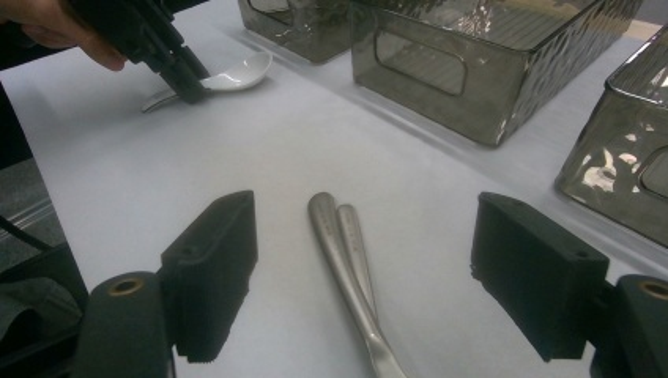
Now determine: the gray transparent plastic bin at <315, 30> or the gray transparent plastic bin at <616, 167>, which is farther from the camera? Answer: gray transparent plastic bin at <315, 30>
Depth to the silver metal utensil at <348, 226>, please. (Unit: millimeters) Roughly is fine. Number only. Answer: 217
